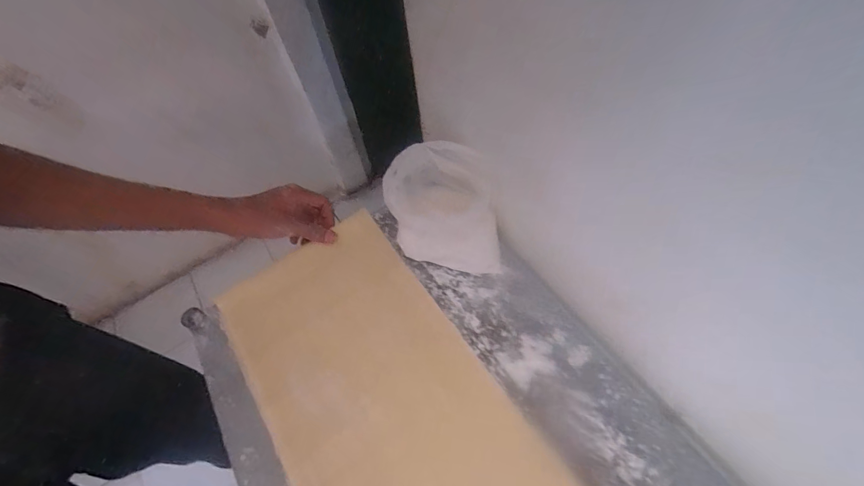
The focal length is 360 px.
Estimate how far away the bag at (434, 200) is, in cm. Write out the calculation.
Edge pixels: (442, 141), (442, 266)
Actual size ≈ 15.6 cm
Size in pixels = 266 − 141 = 125 px
Distance = focal length × actual size / size in pixels = 360 × 15.6 / 125 = 44.9 cm
